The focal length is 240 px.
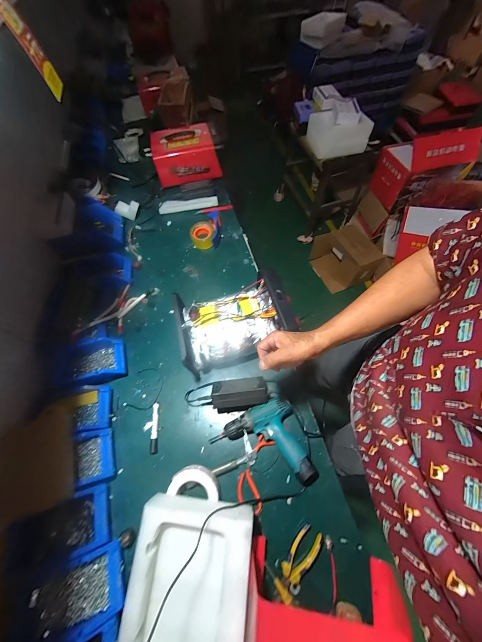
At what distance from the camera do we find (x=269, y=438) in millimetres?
611

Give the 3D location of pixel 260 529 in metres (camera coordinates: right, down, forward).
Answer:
(0.045, 0.483, 0.546)

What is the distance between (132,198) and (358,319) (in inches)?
45.44

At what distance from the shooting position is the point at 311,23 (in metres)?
1.774

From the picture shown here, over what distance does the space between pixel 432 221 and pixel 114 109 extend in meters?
1.962

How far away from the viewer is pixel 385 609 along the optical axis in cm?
42.4

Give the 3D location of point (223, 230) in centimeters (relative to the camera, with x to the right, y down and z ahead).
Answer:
(-7.1, -37.7, 98.1)

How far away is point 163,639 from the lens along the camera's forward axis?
0.441 meters

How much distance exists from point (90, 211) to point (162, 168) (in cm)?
35.7

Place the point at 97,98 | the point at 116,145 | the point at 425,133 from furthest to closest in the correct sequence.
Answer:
the point at 425,133
the point at 97,98
the point at 116,145

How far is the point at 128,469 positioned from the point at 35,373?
1.231ft

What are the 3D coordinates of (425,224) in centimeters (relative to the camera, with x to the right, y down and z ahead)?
(98.1, -51.4, 125.6)

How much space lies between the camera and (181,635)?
44.8cm

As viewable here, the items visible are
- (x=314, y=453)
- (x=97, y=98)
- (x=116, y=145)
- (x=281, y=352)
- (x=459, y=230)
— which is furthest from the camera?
(x=97, y=98)

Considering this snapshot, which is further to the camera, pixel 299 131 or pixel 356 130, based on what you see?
pixel 299 131

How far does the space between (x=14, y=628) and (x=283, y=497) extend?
1.840 ft

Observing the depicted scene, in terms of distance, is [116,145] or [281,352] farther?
[116,145]

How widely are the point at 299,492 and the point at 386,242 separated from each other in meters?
1.615

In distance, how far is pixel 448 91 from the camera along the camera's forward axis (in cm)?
179.7

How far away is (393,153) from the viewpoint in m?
1.373

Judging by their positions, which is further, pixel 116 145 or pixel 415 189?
pixel 415 189

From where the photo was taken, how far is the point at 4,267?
26.81 inches

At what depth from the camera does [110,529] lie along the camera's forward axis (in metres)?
0.545
